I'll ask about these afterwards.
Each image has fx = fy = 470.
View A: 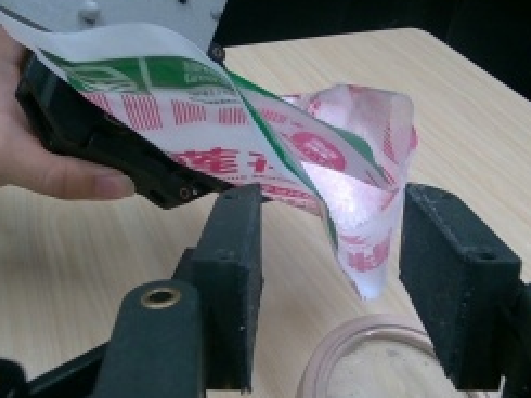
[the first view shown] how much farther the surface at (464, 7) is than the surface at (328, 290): 112.4 centimeters
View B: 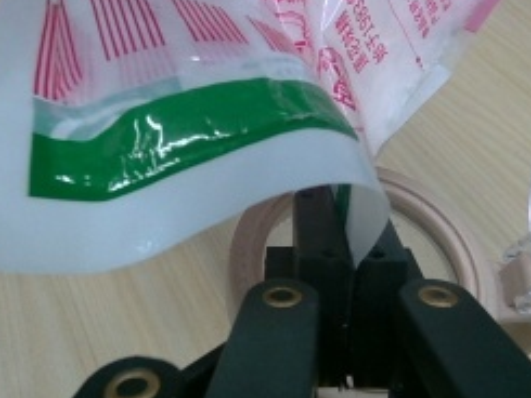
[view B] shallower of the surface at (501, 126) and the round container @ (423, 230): The round container @ (423, 230)
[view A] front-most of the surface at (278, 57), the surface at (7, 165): The surface at (7, 165)
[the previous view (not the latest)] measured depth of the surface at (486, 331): 7.5 centimeters
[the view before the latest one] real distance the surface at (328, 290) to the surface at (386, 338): 12.2 centimeters
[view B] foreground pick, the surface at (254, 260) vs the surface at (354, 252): The surface at (354, 252)
